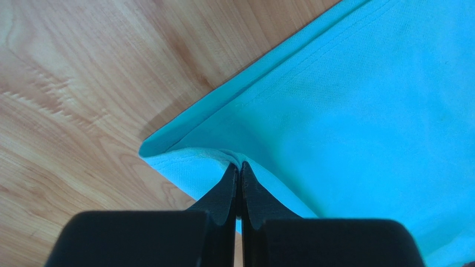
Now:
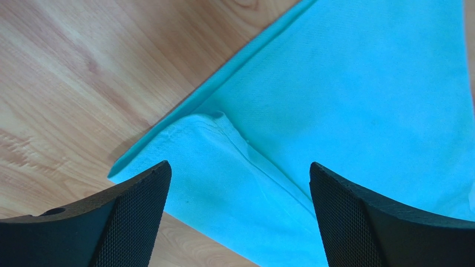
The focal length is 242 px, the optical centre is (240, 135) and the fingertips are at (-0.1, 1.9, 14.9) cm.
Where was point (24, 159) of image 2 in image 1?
[58, 105]
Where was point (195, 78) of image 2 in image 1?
[273, 34]
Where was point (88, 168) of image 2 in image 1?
[128, 126]
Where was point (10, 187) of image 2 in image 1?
[39, 137]
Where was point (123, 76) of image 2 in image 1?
[190, 15]
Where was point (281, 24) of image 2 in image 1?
out of view
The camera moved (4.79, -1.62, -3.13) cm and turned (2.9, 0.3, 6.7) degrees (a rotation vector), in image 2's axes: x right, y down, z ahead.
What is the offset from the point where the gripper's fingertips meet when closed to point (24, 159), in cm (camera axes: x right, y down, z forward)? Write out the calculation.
Same point in image 1: (58, 105)
Lens distortion: small
Corrected for the turn = (58, 105) rotated by (-2.9, -0.3, -6.7) degrees = (55, 139)
Parallax in x = 55 - 24 = 31 px
Pixels from centre = 55 - 240 = -185 px
Depth = (focal length · move right - pixels from centre · move ahead) / parallax = (242 · 4.79 - (-185) · (-3.13)) / 31 = (1159.18 - 579.05) / 31 = 580.13 / 31 = 18.7 cm
Right of the camera ≈ -17.0 cm
Down from the camera ≈ 1.8 cm
From the fingertips = (right, down, depth) - fingertips = (-17.0, 1.8, 18.7) - (-0.1, 1.9, 14.9) = (-16.9, -0.1, 3.8) cm
If I closed now, would that point be between the fingertips? no
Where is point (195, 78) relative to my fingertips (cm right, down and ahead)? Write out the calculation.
Same point in image 1: (273, 34)
Lens distortion: small
Corrected for the turn = (273, 34) rotated by (-2.9, -0.3, -6.7) degrees = (260, 45)
Parallax in x = 260 - 195 = 65 px
Pixels from centre = 260 - 240 = 20 px
Depth = (focal length · move right - pixels from centre · move ahead) / parallax = (242 · 4.79 - 20 · (-3.13)) / 65 = (1159.18 - (-62.6)) / 65 = 1221.78 / 65 = 18.8 cm
Right of the camera = (x - centre x) · depth / focal length = (195 - 240) · 18.8 / 242 = -3.5 cm
Down from the camera = (y - centre y) · depth / focal length = (78 - 135) · 18.8 / 242 = -4.4 cm
From the fingertips = (right, down, depth) - fingertips = (-3.5, -4.4, 18.8) - (-0.1, 1.9, 14.9) = (-3.4, -6.3, 3.9) cm
If I closed now, would that point be between the fingertips? no
